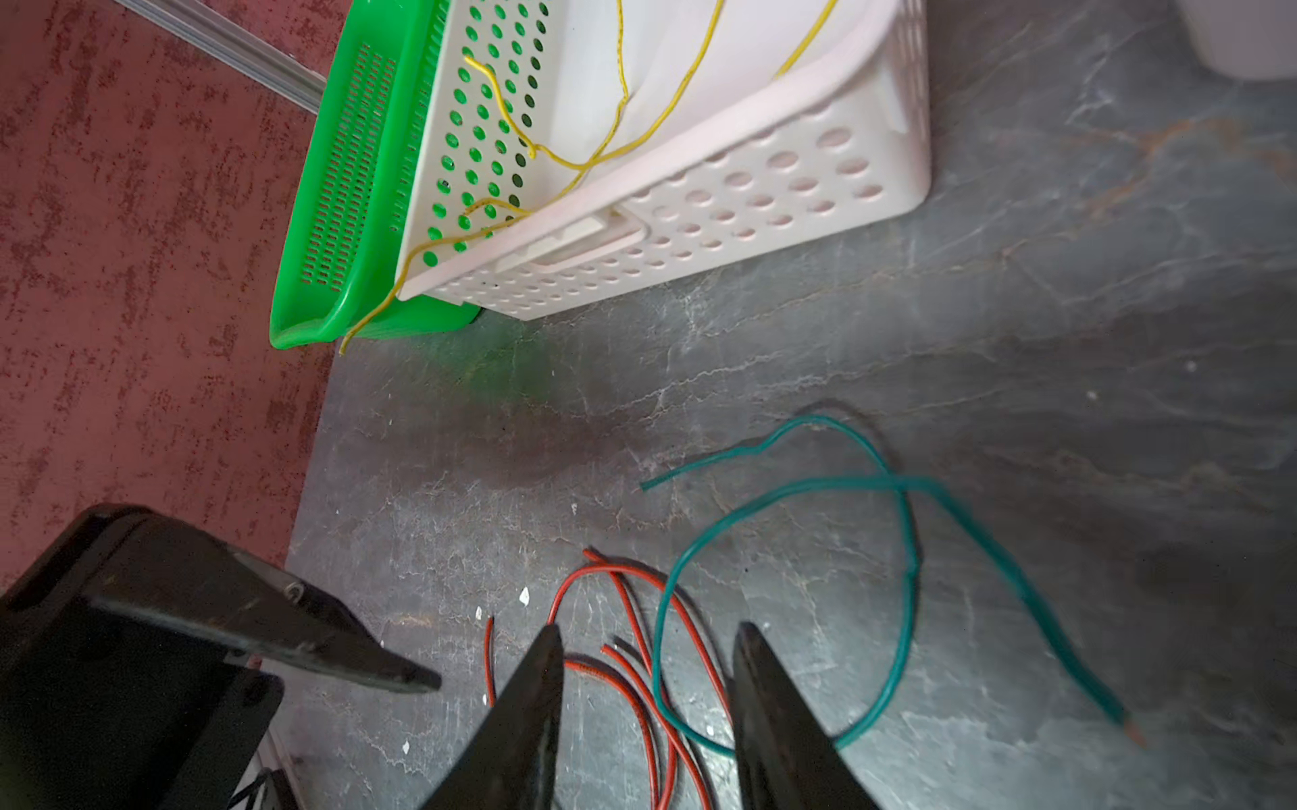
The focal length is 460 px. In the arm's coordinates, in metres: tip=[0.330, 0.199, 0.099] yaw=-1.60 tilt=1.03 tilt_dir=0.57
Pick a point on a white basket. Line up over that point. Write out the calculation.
White basket: at (772, 164)
Going straight down, the gripper lands at: (814, 620)
Offset right in the picture ≈ 0.025 m (measured parallel to the ground, though from here the point appears left of the landing spot)
Offset up in the picture ≈ 0.123 m
Picture right, in the arm's axes = (cos(yaw), sin(yaw)) = (cos(-1.60), sin(-1.60)) = (-0.029, -1.000)
Picture up, in the arm's axes = (-sin(yaw), cos(yaw)) = (1.000, -0.029)
Move = offset right × picture right + offset up × picture up = 0.025 × (-0.029, -1.000) + 0.123 × (1.000, -0.029) = (0.122, -0.029) m
Target = tip + move = (0.330, 0.199) + (0.122, -0.029) = (0.452, 0.170) m
Length of the move = √(0.122² + (-0.029)²) = 0.125 m
Already lined up (within 0.02 m)? 0.125 ≥ 0.02, so no
